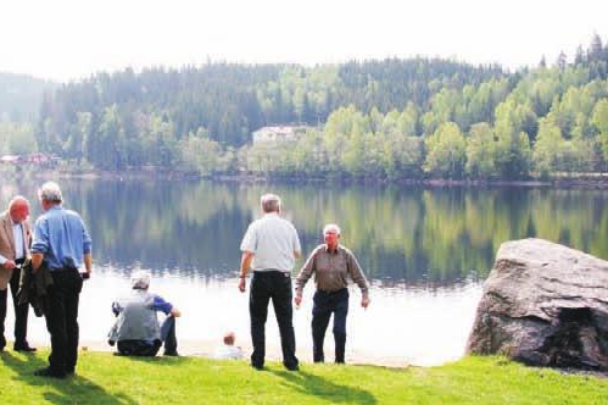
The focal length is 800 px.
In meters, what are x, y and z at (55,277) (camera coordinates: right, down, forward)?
(-3.71, 1.12, 11.75)

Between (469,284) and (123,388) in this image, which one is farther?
(469,284)

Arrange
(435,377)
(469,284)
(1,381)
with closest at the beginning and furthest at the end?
(1,381), (435,377), (469,284)

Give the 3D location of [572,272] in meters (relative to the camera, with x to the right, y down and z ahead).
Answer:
(5.55, 1.45, 17.52)

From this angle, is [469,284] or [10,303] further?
[469,284]

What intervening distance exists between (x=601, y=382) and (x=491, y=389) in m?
2.39

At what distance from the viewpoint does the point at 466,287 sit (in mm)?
47189

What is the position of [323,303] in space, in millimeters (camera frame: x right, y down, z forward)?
(352, 1938, 15739)

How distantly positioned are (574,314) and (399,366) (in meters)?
3.57

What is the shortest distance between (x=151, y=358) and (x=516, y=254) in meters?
8.40

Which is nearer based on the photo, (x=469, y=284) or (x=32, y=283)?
(x=32, y=283)

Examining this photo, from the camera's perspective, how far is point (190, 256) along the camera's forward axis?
59932 mm

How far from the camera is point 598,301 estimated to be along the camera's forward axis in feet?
54.2

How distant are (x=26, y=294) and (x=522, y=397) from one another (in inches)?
318

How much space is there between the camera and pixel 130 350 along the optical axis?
14.4 metres

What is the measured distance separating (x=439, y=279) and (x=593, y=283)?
32632 mm

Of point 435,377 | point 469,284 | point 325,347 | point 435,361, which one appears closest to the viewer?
point 435,377

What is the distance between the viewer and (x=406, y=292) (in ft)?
148

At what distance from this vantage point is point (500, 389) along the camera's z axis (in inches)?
547

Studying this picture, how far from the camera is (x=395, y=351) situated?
101ft

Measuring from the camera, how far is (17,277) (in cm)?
1405

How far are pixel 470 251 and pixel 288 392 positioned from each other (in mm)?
51705

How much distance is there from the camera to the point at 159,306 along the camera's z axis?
1472 cm
